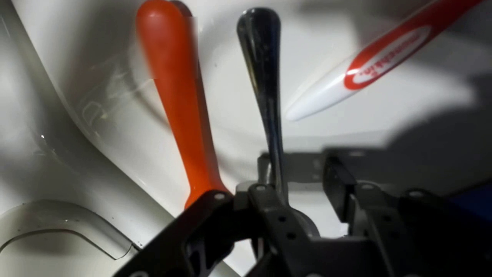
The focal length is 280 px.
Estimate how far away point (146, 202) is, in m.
0.199
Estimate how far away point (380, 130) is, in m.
0.158
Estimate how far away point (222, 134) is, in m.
0.165
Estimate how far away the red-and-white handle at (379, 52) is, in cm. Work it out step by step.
Real span ≈ 1.5 cm
Endpoints: (372, 41), (391, 69)
Apparent span = √((391 − 372)² + (69 − 41)²) = 34 px
Depth = focal length × real span ÷ apparent span = 280 × 1.5 ÷ 34 = 12.4 cm
